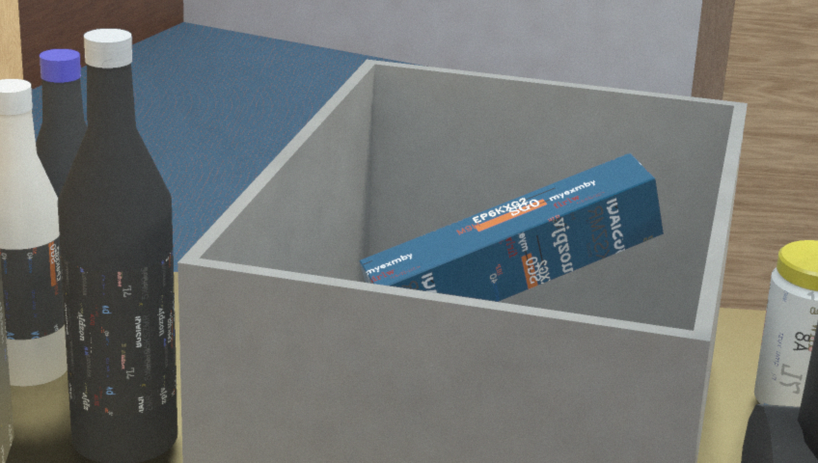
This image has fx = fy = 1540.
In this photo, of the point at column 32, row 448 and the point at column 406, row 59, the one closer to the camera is the point at column 32, row 448.
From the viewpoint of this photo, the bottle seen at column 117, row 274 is 102.1 cm away.
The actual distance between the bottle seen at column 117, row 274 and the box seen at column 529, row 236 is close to 27.4 cm.
